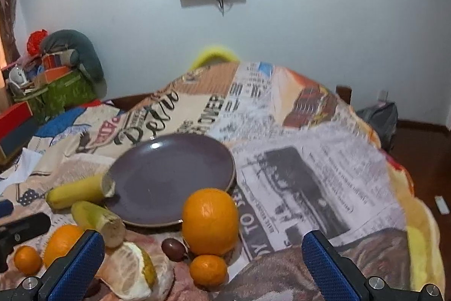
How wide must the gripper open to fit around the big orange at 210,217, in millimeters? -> 51 millimeters.
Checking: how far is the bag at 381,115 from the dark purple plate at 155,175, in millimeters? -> 1430 millimeters.
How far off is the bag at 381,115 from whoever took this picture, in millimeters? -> 1107 millimeters.
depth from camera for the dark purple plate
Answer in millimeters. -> 346 millimeters.
